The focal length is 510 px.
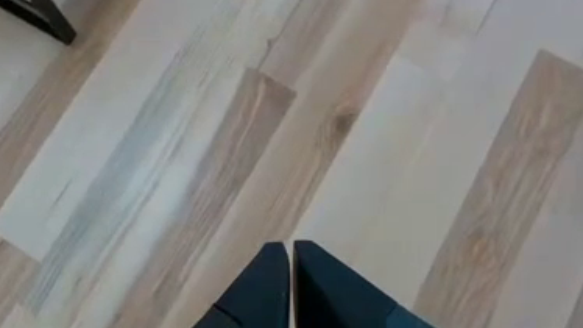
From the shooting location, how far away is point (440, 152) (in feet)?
1.155

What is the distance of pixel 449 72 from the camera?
365mm

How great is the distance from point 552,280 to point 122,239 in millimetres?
280

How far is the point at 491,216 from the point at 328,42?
0.161 meters

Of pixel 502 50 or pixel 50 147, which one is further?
pixel 502 50

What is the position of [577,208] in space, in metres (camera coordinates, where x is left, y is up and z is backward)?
(-0.188, -0.030, -0.352)

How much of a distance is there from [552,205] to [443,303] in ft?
0.327

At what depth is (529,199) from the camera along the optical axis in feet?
1.149

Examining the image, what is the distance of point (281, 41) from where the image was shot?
360mm

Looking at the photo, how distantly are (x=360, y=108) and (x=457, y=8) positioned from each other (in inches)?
4.12

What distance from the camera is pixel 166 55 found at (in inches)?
13.79

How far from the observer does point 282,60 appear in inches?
14.06

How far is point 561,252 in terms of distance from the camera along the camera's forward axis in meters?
0.345

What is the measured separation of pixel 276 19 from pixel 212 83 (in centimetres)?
6.6

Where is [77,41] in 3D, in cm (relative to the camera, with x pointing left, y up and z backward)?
(15.3, 8.7, -34.7)

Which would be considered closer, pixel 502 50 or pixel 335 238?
pixel 335 238

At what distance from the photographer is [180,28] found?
0.356m

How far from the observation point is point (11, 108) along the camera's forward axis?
0.332 metres

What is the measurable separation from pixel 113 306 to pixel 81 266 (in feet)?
0.110

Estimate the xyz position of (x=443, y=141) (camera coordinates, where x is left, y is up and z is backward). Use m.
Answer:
(-0.102, 0.015, -0.354)

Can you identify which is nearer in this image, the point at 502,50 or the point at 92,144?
the point at 92,144
